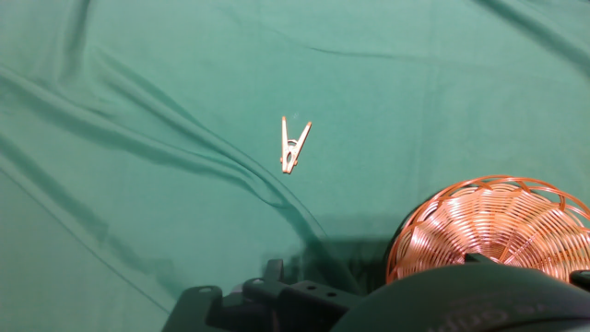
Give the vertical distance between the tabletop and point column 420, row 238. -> 25mm
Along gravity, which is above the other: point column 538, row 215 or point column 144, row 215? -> point column 538, row 215
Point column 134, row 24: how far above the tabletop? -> 0mm
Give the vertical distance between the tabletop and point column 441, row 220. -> 22mm
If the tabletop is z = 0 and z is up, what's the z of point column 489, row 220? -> 16mm
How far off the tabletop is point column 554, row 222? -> 22mm
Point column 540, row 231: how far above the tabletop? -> 16mm
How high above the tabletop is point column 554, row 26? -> 17mm
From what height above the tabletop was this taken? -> 422mm
